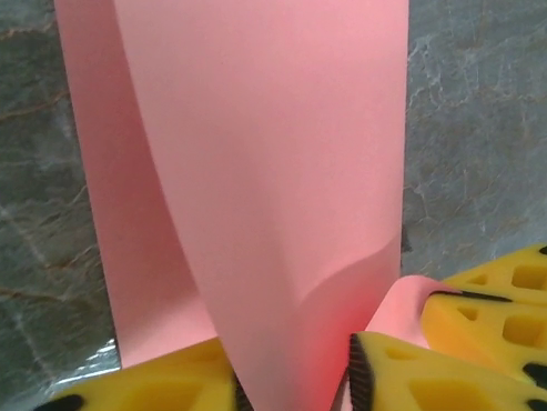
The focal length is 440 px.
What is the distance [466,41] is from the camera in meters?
0.146

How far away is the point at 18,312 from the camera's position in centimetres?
9.0

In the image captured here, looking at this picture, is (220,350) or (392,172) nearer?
(220,350)

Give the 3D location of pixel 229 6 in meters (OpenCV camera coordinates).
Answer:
(-0.010, -0.045, 0.098)

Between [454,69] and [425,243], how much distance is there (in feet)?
0.206

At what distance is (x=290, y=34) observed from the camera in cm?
10.7

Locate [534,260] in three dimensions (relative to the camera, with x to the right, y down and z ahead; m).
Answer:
(0.079, 0.017, 0.128)

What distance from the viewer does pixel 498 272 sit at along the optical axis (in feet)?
0.423

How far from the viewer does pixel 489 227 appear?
0.591 feet

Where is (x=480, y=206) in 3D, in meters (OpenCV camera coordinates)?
(0.085, 0.000, 0.173)

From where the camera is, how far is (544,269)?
125 mm

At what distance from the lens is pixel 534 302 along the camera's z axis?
11.6 centimetres

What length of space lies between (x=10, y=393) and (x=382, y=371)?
0.076 m

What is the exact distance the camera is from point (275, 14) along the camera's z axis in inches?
4.11

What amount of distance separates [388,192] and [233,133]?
60 mm

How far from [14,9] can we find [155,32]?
0.082 feet

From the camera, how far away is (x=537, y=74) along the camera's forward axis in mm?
175

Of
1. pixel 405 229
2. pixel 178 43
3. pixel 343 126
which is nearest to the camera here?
pixel 178 43

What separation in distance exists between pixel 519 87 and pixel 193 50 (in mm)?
140

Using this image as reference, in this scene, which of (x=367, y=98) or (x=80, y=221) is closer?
(x=80, y=221)

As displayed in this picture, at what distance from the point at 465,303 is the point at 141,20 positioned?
4.33 inches

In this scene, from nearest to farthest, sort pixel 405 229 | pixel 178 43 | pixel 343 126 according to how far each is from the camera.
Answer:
pixel 178 43 → pixel 343 126 → pixel 405 229

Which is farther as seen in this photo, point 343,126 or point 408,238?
point 408,238
